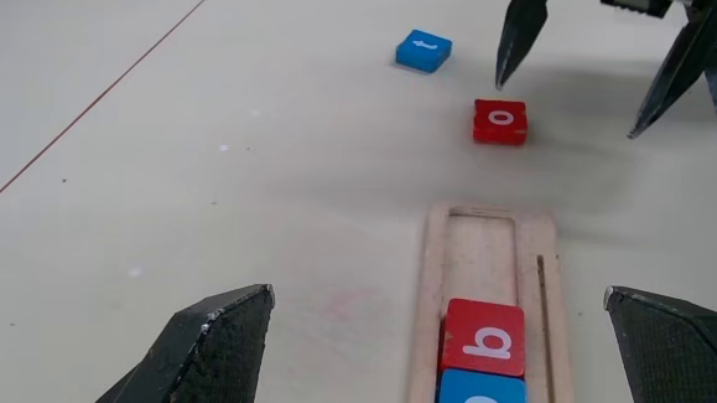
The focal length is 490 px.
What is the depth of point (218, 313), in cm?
7.7
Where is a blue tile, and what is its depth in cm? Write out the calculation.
Pixel: (425, 50)
Endpoints: (400, 44), (446, 59)
Apparent size = sqrt((446 - 400)**2 + (59 - 44)**2) = 48 px
Actual size ~ 3.2 cm
Distance = focal length * actual size / apparent size = 490 * 3.2 / 48 = 32.7 cm
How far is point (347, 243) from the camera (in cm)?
22.3
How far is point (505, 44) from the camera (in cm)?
26.0
